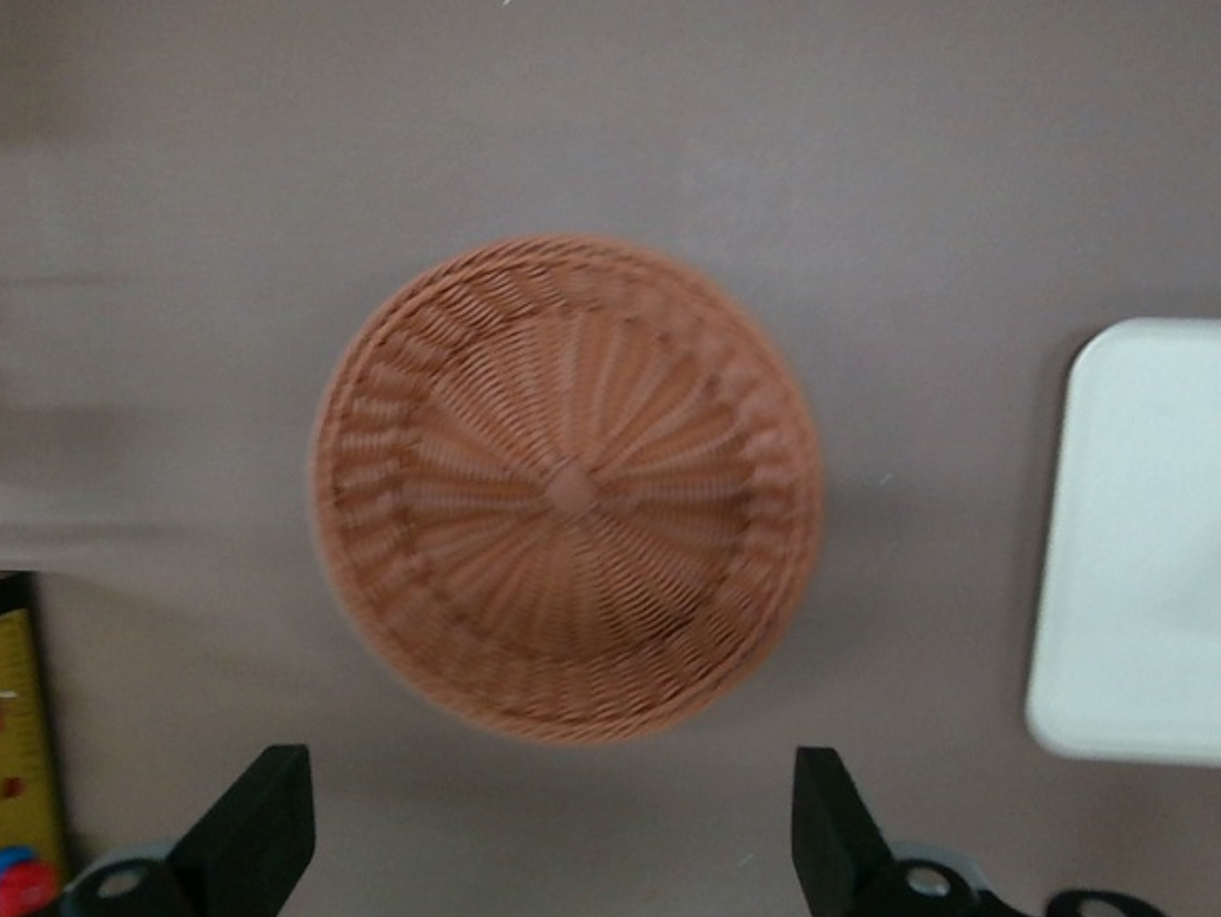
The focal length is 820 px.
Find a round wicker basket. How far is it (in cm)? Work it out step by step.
Location: (569, 463)
Opposite edges: (313, 490), (820, 490)
Size in the image = 820 - 313 = 507 px
Actual size: about 29.0 cm
Distance = focal length * actual size / size in the image = 820 * 29.0 / 507 = 46.9 cm
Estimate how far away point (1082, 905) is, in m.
0.098
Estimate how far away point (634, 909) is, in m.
0.572
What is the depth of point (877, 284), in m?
0.479
